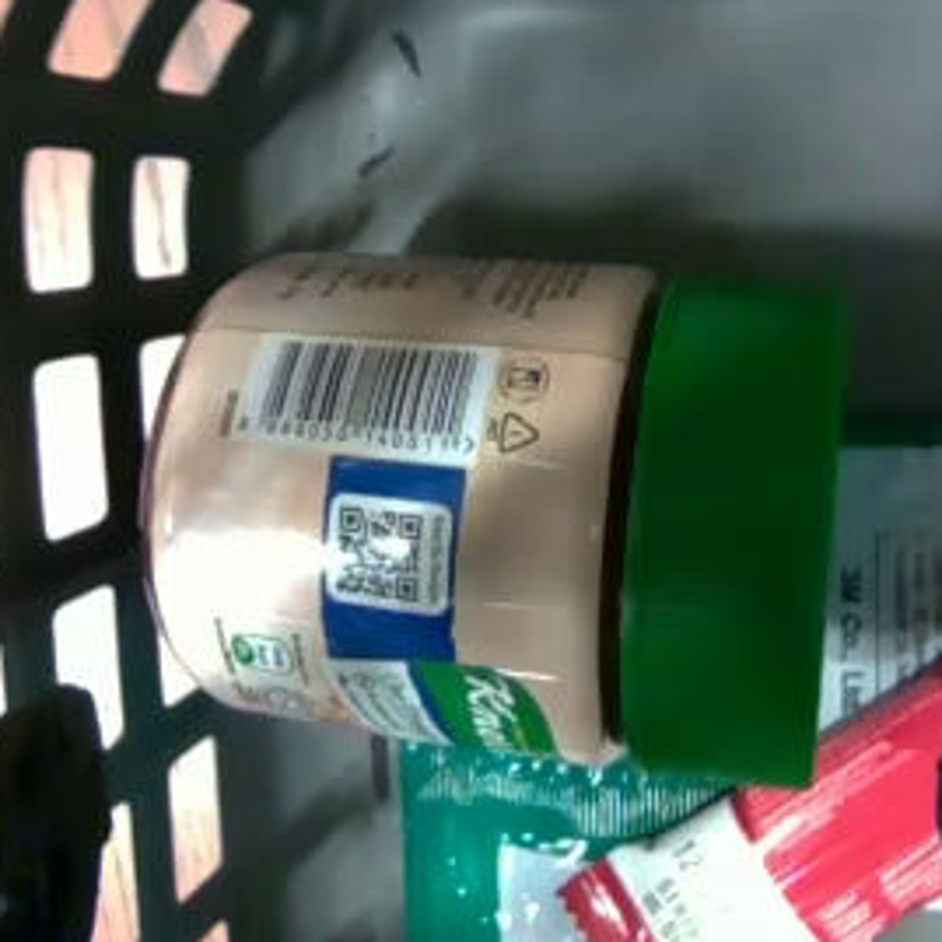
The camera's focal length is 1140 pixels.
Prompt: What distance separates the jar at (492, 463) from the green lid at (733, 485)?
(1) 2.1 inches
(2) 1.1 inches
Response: (2)

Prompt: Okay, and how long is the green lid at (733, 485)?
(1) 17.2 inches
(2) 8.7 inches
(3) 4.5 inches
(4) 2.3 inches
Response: (4)

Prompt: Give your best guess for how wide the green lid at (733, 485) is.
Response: 0.8 inches.

